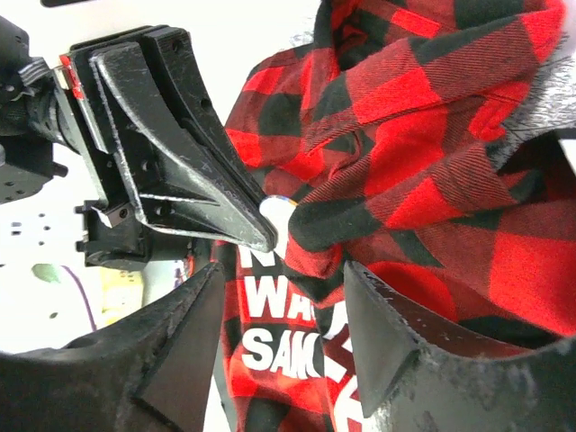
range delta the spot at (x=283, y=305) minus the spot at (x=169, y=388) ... 25 centimeters.
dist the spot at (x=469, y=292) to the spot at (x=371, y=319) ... 8 centimeters.
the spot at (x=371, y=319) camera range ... 10 centimeters.
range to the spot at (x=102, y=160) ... 21 centimeters.
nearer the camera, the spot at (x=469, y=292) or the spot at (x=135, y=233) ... The spot at (x=469, y=292).
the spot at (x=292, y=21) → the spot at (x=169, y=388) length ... 35 centimeters.
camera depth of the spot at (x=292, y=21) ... 36 centimeters.
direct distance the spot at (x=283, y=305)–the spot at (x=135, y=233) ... 24 centimeters.
